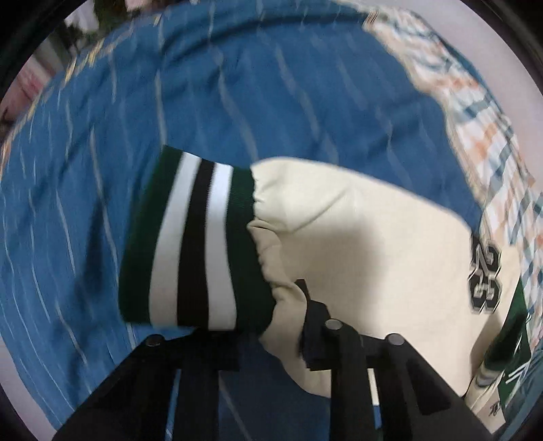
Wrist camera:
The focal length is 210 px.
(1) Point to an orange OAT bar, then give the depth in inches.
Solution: The camera can't see the orange OAT bar from here.
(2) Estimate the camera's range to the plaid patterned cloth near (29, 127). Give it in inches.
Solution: I can't see the plaid patterned cloth here.
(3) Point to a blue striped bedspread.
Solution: (272, 95)
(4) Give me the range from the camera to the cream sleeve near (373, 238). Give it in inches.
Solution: Relative to the camera, the cream sleeve near (373, 238) sits at a depth of 4.6 inches.
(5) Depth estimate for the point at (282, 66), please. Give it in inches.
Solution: In camera coordinates, the point at (282, 66) has a depth of 5.1 inches.
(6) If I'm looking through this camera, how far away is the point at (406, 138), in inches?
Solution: The point at (406, 138) lies at roughly 5.4 inches from the camera.
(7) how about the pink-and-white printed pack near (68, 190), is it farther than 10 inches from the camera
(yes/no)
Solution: The camera can't see the pink-and-white printed pack from here.
